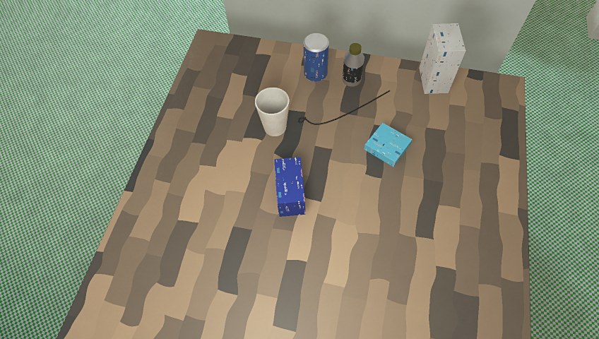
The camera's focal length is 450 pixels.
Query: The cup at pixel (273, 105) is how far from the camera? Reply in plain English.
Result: From the look of it, the cup at pixel (273, 105) is 115 centimetres from the camera.
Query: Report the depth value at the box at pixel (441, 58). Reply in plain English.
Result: From the lens, the box at pixel (441, 58) is about 110 centimetres away.
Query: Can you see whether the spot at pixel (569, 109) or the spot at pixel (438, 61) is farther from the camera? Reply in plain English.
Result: Of the spot at pixel (569, 109) and the spot at pixel (438, 61), the one farther from the camera is the spot at pixel (569, 109).
